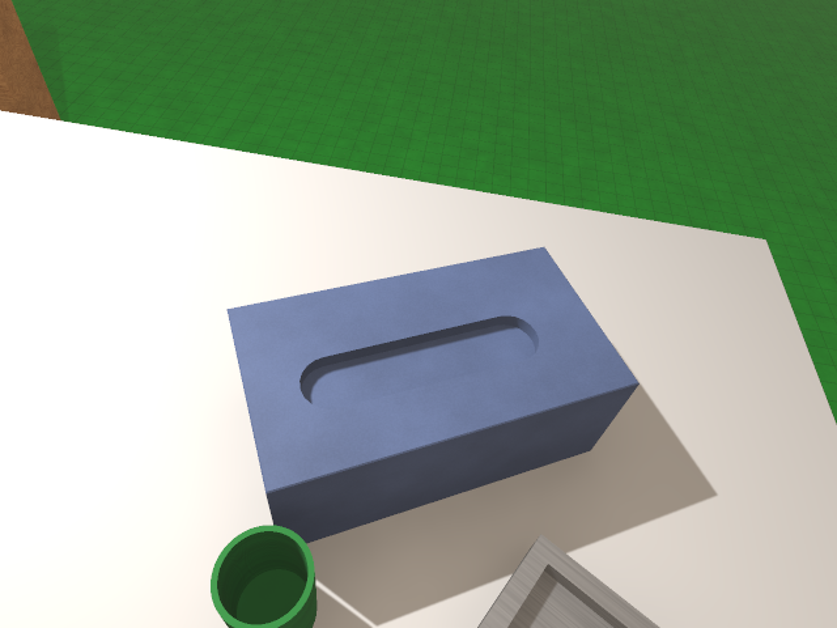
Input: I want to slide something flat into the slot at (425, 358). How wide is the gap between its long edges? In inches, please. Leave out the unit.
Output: 1
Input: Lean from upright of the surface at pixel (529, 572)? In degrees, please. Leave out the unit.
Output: 90
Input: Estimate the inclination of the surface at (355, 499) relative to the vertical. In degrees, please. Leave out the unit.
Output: 0
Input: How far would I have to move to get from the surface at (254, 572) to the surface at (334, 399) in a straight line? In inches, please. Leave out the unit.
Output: 3
